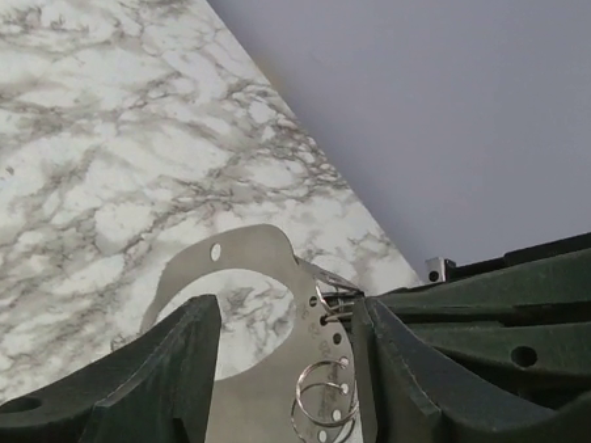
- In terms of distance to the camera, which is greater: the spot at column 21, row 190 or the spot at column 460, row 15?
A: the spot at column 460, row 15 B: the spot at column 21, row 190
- A
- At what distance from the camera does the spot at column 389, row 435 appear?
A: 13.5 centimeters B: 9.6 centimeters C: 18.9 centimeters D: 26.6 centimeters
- B
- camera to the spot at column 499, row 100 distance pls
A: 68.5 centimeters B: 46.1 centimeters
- A
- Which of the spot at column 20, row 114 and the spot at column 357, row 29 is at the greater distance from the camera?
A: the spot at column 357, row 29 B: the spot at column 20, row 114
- A
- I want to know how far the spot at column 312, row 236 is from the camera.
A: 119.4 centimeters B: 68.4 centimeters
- B
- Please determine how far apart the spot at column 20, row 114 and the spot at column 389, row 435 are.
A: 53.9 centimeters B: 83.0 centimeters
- A
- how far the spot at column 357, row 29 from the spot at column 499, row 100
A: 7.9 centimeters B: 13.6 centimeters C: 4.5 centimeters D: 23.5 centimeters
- D
